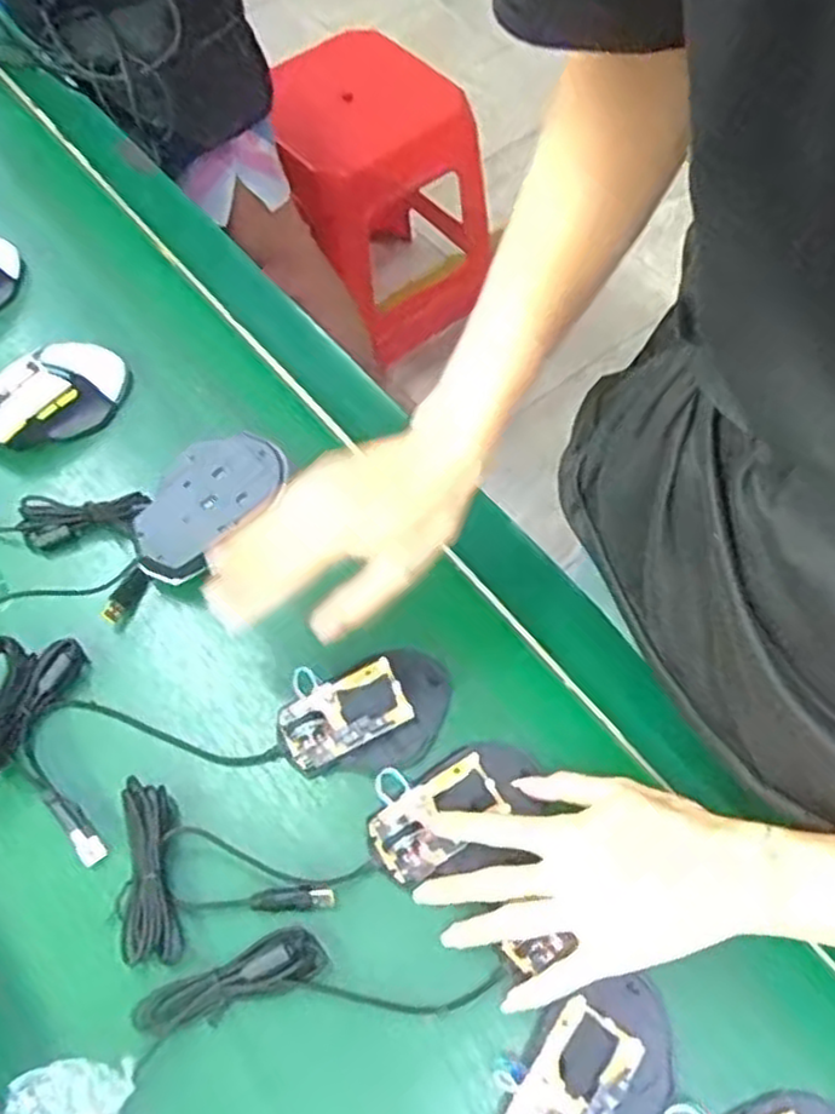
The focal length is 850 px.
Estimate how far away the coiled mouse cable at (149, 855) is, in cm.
49.9
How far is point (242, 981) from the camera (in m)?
0.46
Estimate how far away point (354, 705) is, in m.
0.53
